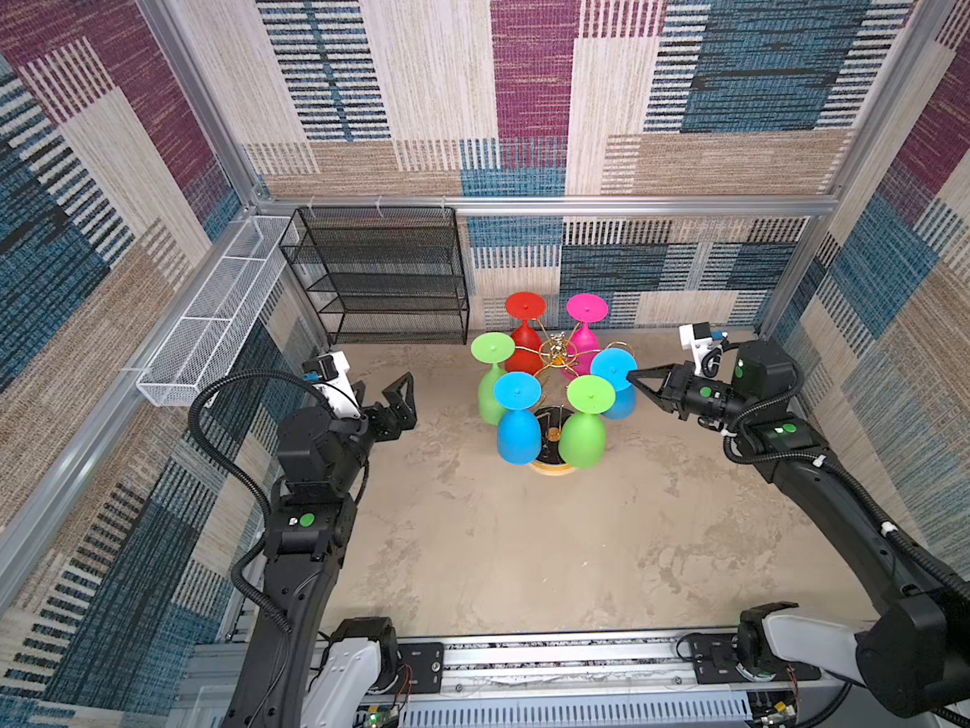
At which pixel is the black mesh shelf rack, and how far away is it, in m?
(384, 275), 1.130 m
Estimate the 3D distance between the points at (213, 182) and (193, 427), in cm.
58.6
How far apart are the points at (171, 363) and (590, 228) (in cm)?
82.0
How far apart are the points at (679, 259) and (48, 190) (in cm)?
109.1
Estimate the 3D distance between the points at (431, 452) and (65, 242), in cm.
65.8
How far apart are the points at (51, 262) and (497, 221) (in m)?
0.719
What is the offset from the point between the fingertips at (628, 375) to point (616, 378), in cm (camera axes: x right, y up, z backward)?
-2.1, -0.5, 0.3
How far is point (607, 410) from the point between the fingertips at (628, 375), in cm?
8.3
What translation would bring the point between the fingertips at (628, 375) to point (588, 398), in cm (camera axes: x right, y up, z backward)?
-7.0, -3.6, 3.0
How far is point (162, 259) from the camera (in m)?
0.724
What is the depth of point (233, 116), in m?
0.830
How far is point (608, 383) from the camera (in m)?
0.729
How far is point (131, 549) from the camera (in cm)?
66.2
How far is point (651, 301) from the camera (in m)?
1.204
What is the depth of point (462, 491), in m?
0.949
